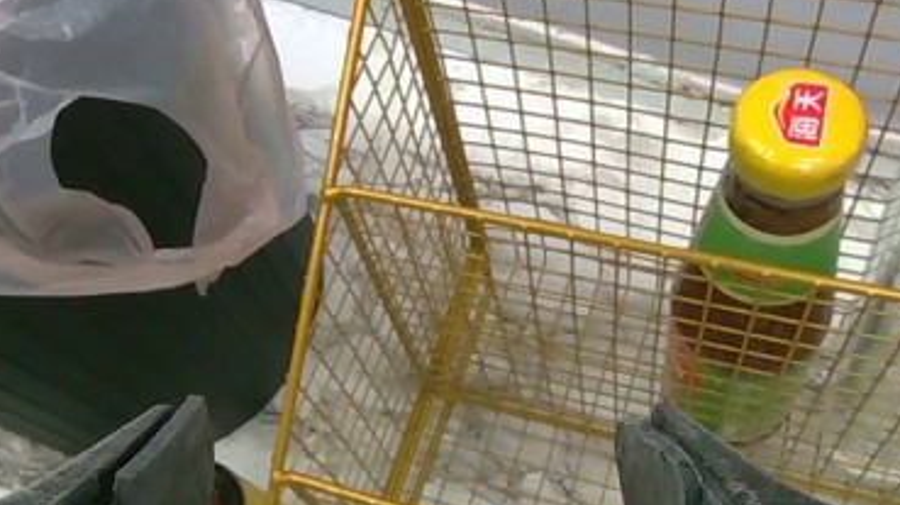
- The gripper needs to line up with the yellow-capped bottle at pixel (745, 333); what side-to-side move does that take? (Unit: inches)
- It comes to 3.7 in right.
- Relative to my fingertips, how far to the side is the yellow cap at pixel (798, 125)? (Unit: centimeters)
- About 9.0 cm right.
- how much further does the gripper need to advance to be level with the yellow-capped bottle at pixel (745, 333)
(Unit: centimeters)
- 10.0 cm more.
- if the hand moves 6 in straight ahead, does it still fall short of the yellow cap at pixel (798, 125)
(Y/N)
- N
